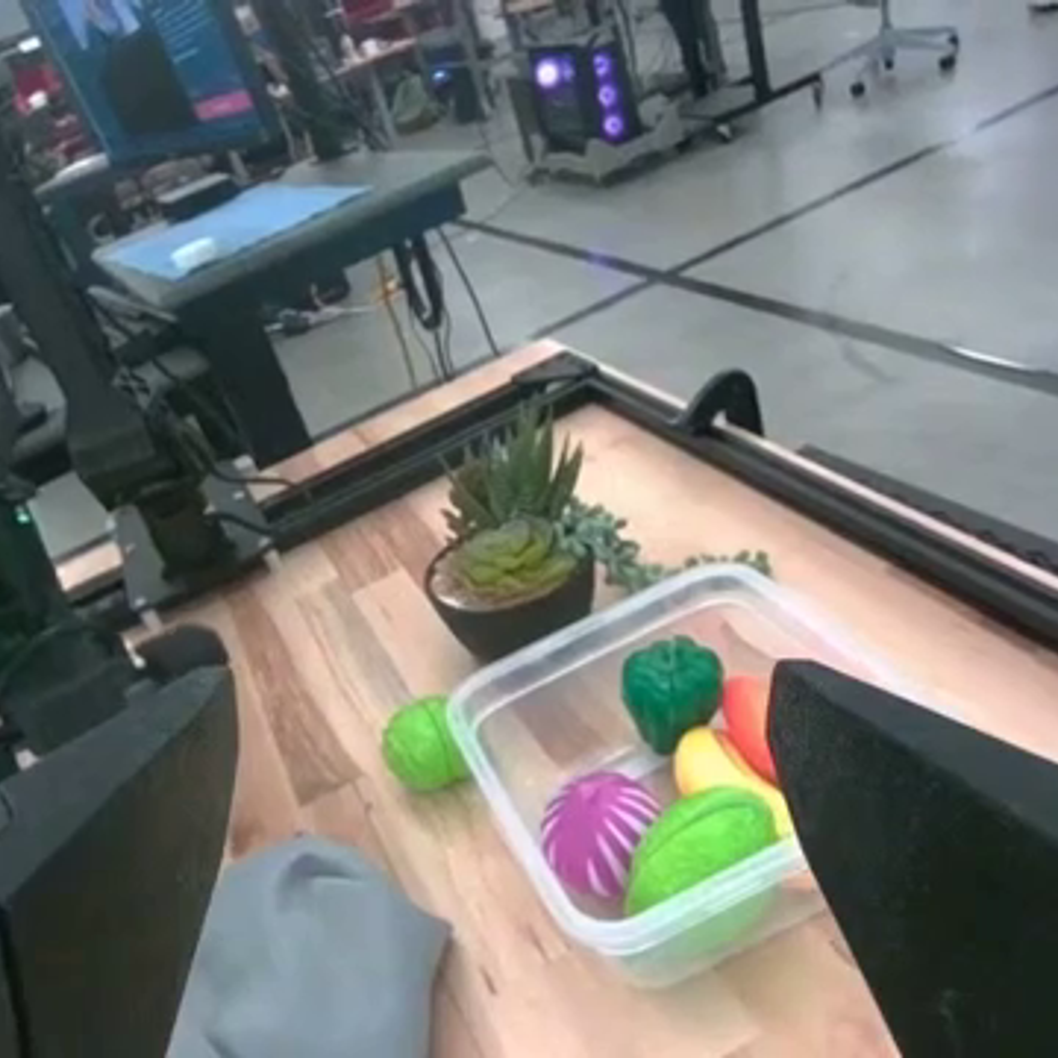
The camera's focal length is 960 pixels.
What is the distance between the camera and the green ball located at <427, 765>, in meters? 0.492 meters.
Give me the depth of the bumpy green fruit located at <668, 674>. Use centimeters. 45.3 centimeters.
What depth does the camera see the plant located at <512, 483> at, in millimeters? 563 millimeters.
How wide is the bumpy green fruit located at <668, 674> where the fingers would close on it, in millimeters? 49 millimeters.
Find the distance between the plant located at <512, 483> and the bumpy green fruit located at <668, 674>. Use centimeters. 15.9 centimeters.
